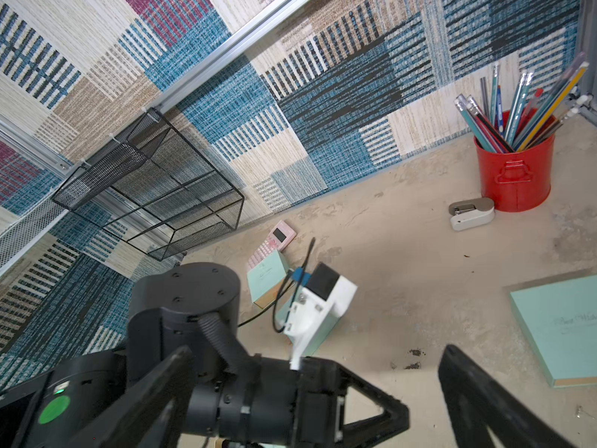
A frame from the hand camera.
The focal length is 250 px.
**How far should you strafe to line up with the closed mint box at <589, 329>? Tell me briefly.**
Should be 28.6 centimetres right.

**If we only count the gripper's forward direction, how far is the closed mint box at <589, 329> from the fingertips? Tell me briefly.**
12.8 centimetres in the pointing direction.

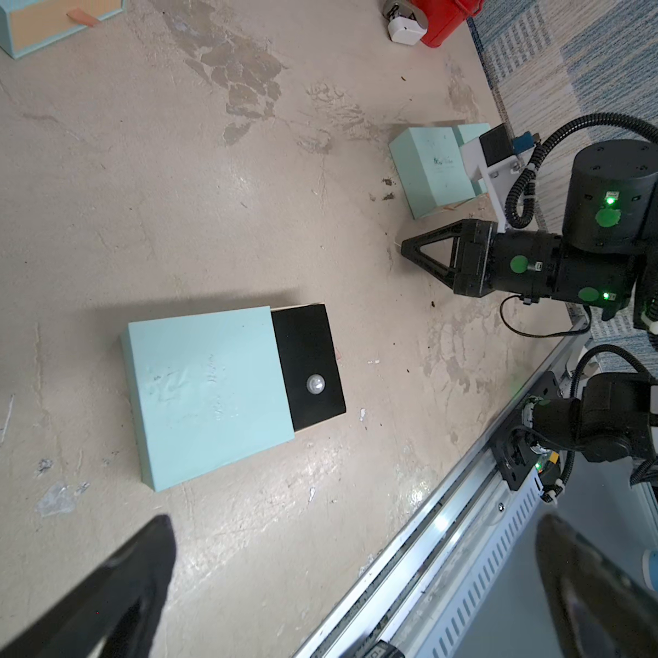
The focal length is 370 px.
**How far should you strafe to line up with the mint-green drawer-style jewelry box at <208, 393>? Tell me briefly.**
Should be 9.2 centimetres left.

**If we only count the gripper's forward direction, how far is the mint-green drawer-style jewelry box at <208, 393> from the fingertips? Tell me briefly.**
12.1 centimetres in the pointing direction.

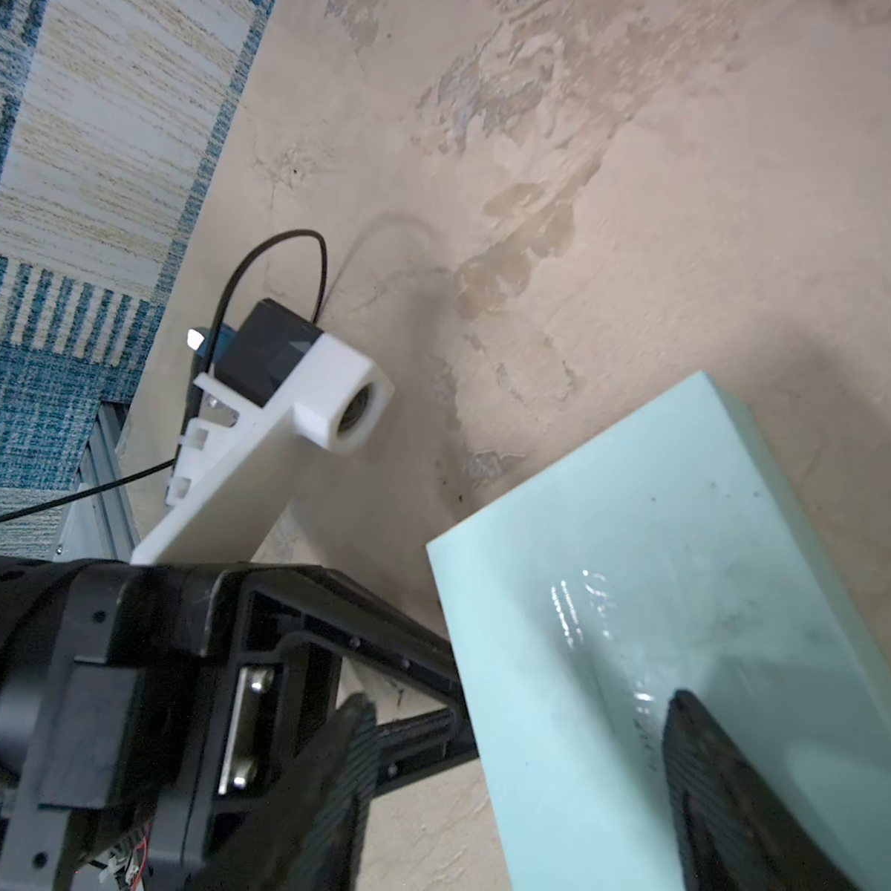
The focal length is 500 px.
**How far should you strafe to line up with the box at <624, 580>? Tell me briefly.**
Should be 2.4 centimetres right.

**If we only count the gripper's forward direction, how far is the box at <624, 580> from the fingertips? Tell me briefly.**
2.6 centimetres in the pointing direction.

